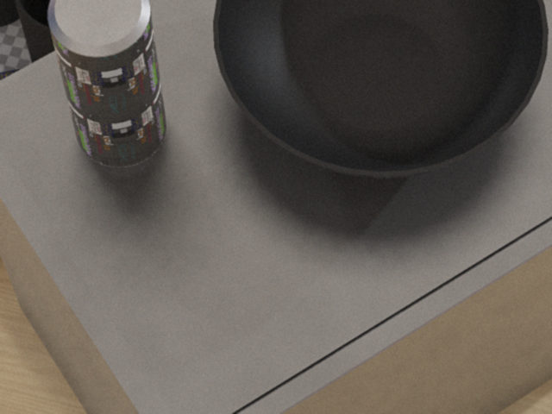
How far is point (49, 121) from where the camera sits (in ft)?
3.30

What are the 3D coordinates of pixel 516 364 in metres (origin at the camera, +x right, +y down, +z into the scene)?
(0.161, 0.106, 1.150)

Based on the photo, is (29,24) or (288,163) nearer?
(288,163)

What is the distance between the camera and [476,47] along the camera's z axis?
1012mm

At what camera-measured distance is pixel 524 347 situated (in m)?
1.12

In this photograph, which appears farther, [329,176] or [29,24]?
[29,24]

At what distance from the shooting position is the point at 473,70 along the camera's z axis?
3.308 ft

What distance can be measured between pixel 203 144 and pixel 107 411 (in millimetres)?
202

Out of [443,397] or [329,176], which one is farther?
[443,397]

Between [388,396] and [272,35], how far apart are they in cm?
22.6

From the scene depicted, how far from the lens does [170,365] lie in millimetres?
941

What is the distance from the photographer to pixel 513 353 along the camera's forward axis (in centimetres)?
112.1

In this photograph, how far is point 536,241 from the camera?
97.1 centimetres

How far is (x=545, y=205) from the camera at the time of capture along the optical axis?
98.0 centimetres

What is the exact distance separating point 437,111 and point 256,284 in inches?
5.91

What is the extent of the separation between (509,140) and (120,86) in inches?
9.38

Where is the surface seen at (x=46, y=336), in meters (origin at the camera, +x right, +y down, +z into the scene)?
(-0.162, 0.092, 1.211)

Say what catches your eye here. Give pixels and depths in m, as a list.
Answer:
- bowl [381, 77]: 1.013 m
